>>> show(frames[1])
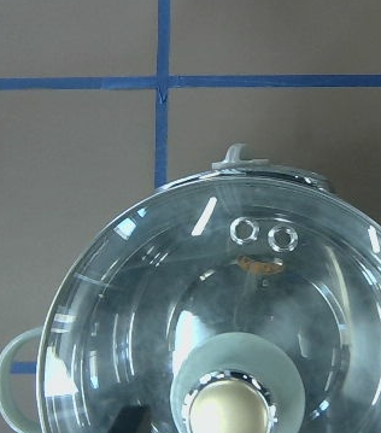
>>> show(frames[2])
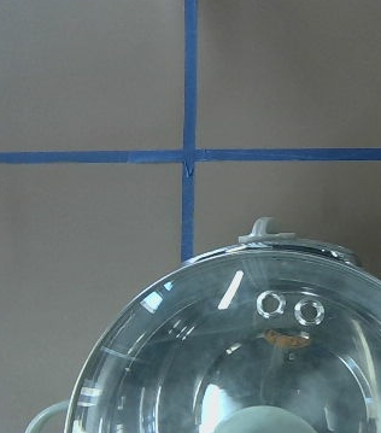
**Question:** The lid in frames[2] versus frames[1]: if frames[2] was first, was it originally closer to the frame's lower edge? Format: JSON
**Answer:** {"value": "yes"}

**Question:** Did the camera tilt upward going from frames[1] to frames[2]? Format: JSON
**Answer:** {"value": "yes"}

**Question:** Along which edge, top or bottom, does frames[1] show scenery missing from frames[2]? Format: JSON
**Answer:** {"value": "bottom"}

